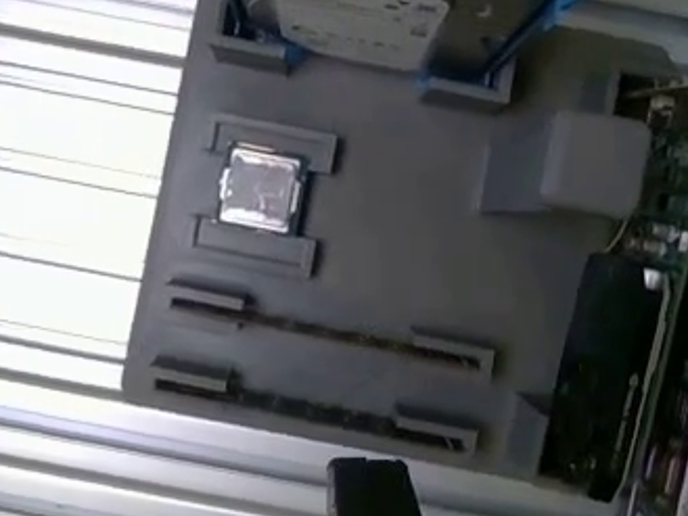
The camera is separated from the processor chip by 36.0 cm.
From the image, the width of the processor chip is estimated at 3.5 cm.
